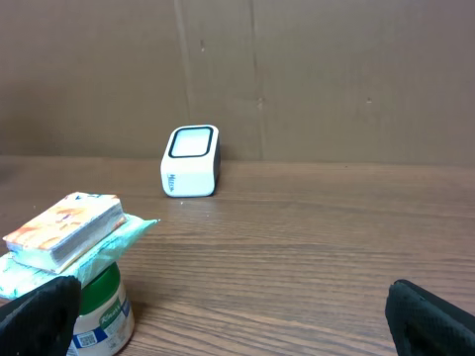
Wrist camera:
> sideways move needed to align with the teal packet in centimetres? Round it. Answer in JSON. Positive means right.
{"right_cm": -16}
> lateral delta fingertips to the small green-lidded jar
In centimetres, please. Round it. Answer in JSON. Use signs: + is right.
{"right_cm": -11}
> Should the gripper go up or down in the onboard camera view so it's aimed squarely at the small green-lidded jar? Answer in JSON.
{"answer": "down"}
